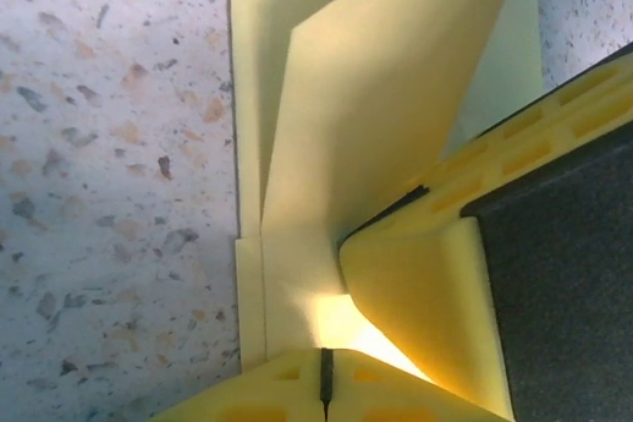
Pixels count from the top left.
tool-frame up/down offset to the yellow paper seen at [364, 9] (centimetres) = up: 6.5
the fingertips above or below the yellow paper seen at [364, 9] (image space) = below
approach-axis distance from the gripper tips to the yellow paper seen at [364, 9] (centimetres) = 2.5
